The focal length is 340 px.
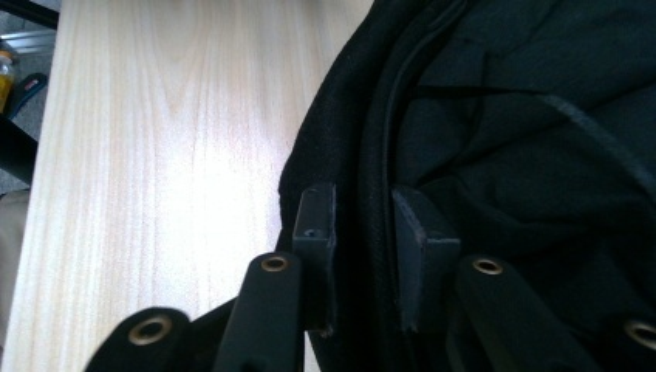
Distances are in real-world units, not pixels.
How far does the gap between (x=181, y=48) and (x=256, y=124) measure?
0.066 m

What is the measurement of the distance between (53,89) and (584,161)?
0.817ft

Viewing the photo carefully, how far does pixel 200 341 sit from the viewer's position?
6.0cm

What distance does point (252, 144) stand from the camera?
0.162 meters

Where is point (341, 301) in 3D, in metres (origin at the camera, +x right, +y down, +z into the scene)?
(0.003, 0.029, 0.084)

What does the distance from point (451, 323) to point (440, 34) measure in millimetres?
89

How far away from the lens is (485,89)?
118mm

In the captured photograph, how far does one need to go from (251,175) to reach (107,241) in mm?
70

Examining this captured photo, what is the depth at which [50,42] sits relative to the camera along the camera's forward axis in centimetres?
97.5

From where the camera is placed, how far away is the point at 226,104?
170 millimetres

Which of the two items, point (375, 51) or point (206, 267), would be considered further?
point (206, 267)

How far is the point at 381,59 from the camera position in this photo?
102 millimetres

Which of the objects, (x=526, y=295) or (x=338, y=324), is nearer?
(x=526, y=295)

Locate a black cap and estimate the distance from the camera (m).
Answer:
(542,140), 0.122 m

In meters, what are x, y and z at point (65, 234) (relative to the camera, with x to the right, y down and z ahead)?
(-0.119, 0.022, 0.151)

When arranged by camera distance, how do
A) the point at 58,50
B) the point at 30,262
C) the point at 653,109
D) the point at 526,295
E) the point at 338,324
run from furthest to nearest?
1. the point at 58,50
2. the point at 30,262
3. the point at 653,109
4. the point at 338,324
5. the point at 526,295

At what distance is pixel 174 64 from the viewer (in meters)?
0.180

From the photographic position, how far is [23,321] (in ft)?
0.459
